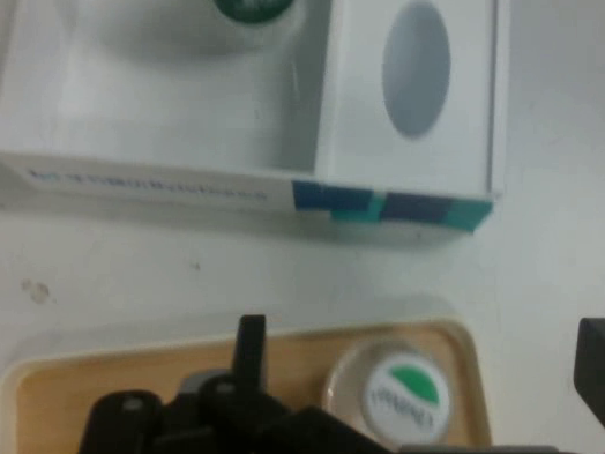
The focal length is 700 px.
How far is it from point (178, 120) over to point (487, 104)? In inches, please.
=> 8.3 in
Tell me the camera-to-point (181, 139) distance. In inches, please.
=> 19.2 in
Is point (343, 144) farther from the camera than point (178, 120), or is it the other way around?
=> point (178, 120)
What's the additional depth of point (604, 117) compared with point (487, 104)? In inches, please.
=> 3.0 in
